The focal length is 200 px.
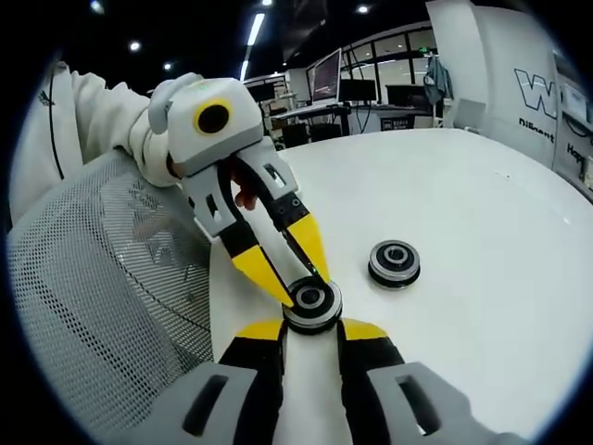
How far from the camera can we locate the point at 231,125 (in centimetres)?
12.0

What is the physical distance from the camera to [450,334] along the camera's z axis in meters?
0.095

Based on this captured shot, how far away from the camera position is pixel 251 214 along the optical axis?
0.275 m

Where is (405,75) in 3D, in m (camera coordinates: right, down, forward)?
(1.809, -2.723, 2.360)

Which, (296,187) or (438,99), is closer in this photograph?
(296,187)

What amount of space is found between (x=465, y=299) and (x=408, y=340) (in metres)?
0.064

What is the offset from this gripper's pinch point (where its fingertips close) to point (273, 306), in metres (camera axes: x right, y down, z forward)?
(-0.029, 0.002, 0.023)

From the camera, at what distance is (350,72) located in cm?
341.2

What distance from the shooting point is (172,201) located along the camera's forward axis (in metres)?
0.230

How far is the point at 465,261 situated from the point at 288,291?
0.167 m

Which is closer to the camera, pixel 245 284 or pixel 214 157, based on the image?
pixel 214 157

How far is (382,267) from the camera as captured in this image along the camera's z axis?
0.138 m

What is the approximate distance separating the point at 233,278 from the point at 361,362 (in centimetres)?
15.0

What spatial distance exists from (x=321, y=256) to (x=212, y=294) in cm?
11.5

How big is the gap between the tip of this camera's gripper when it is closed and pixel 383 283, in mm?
61

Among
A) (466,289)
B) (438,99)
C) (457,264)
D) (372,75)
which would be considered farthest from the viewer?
(372,75)

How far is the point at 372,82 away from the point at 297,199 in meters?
2.953

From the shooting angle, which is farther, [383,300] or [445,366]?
[383,300]

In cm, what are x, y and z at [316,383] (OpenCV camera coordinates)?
(0.7, 9.7, 9.4)

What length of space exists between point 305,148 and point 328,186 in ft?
0.948

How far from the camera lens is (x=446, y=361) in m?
0.080

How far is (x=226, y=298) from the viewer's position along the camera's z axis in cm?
16.1

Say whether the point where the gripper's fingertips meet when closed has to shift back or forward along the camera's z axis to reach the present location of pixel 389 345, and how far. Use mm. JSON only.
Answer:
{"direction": "back", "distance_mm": 51}

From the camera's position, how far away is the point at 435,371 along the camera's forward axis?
0.255ft

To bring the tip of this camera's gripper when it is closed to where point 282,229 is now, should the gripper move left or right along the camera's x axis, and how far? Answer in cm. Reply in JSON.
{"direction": "left", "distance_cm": 2.0}

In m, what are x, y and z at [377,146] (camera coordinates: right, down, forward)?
(0.198, -0.221, 0.473)

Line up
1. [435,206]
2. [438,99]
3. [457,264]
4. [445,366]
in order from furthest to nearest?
[438,99] → [435,206] → [457,264] → [445,366]
